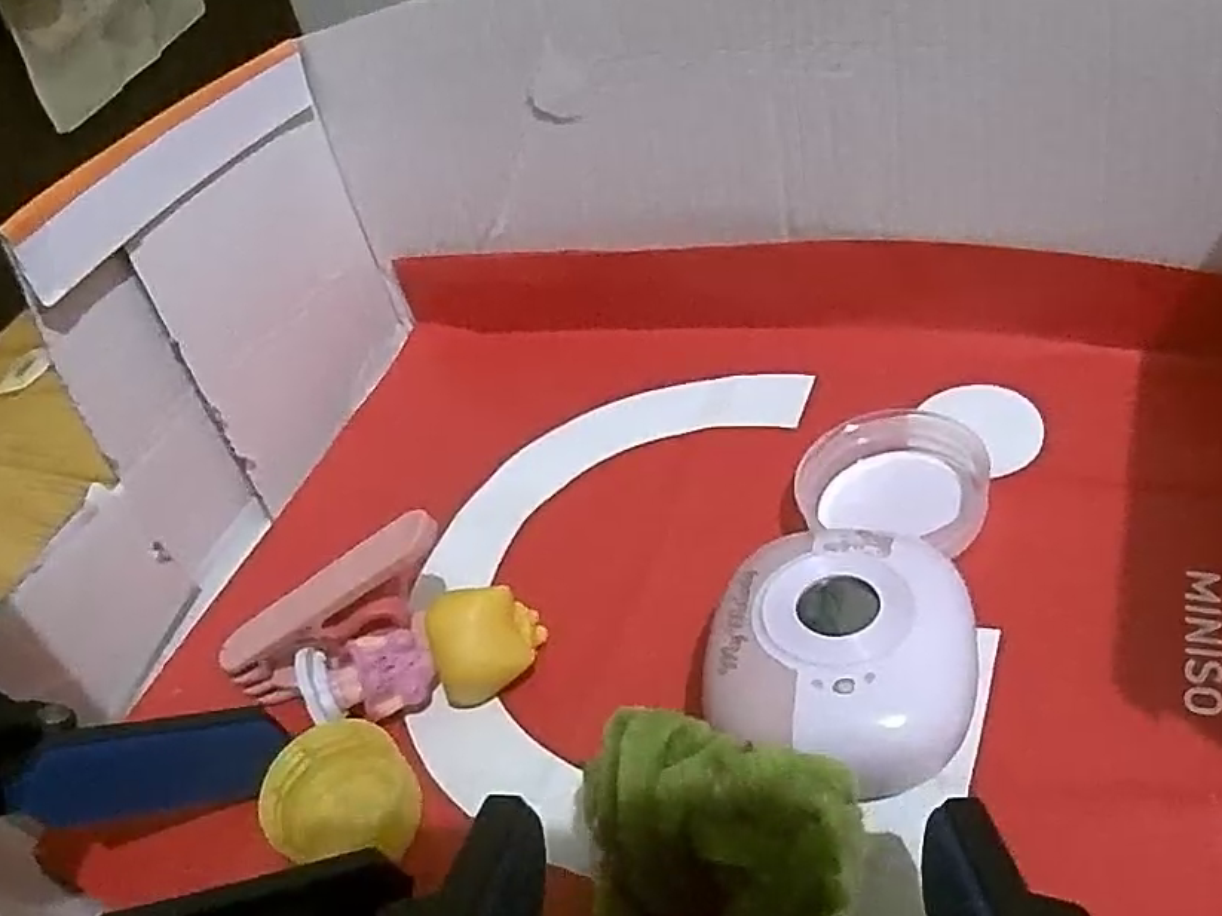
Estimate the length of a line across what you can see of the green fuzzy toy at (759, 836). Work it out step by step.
Actual span: about 4.0 cm
Edges: (583, 822), (863, 845)
Span in pixels = sqrt((863 - 583)^2 + (845 - 822)^2) = 281 px
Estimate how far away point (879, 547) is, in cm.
15.9
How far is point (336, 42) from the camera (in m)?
0.208
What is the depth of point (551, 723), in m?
0.173
